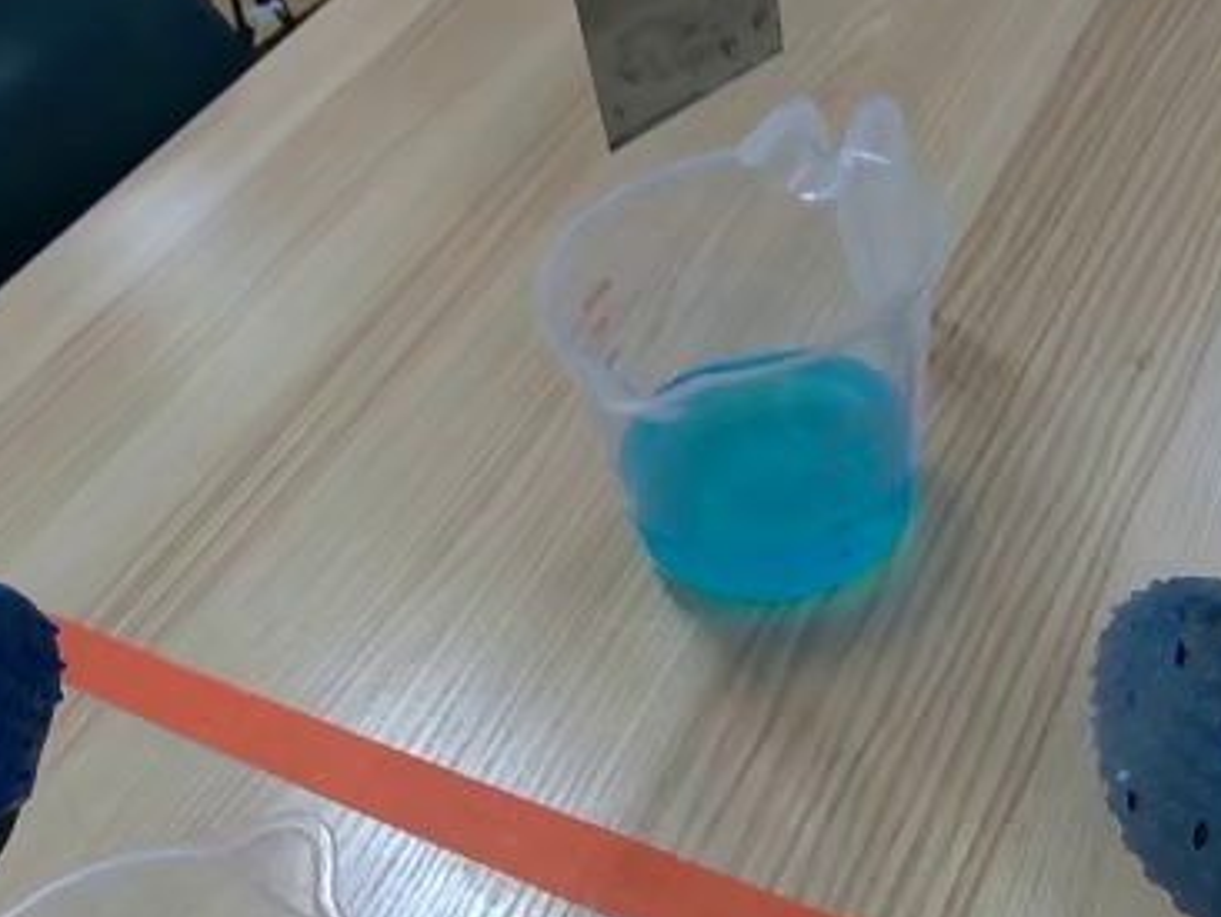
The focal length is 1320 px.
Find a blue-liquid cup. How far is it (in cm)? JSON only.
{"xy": [735, 305], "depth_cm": 35.9}
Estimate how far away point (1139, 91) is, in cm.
44.3
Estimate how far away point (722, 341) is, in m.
0.36
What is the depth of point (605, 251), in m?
0.33
